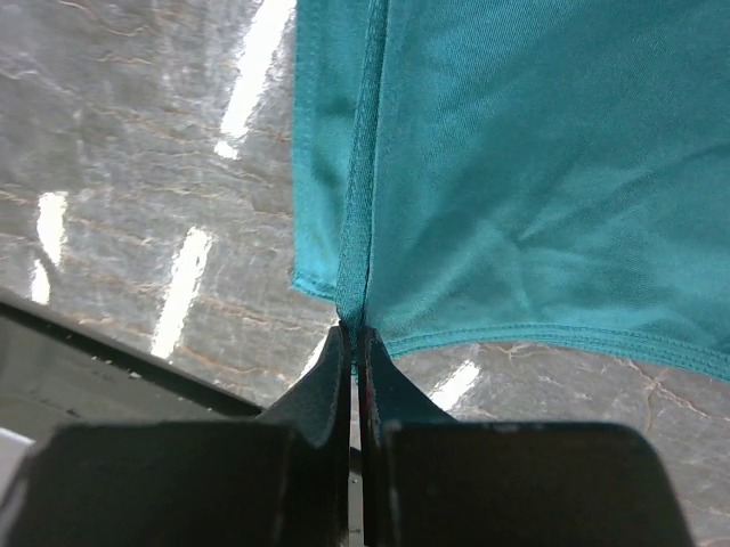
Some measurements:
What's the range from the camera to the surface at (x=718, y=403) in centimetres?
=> Roughly 21.2 cm.
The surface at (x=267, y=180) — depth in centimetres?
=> Roughly 18.1 cm.
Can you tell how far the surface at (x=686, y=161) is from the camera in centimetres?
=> Roughly 14.8 cm.
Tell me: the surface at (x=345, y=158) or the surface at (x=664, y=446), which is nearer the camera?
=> The surface at (x=345, y=158).
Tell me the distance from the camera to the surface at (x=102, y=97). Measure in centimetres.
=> Roughly 17.1 cm.
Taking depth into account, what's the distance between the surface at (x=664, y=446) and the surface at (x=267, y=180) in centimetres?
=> Roughly 24.3 cm.
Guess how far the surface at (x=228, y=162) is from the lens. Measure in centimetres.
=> Roughly 17.9 cm.
